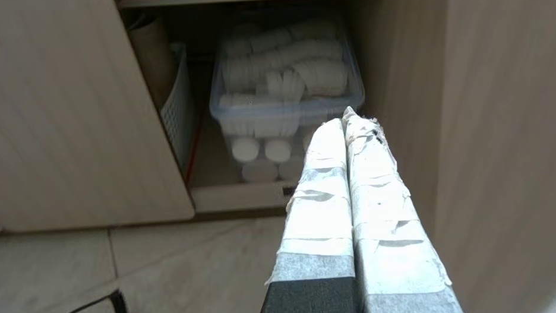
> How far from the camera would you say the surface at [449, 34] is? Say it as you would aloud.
Forty centimetres.
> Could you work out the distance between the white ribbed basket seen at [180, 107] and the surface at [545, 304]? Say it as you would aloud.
Seventy-seven centimetres.
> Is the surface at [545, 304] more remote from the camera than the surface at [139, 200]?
Nope.
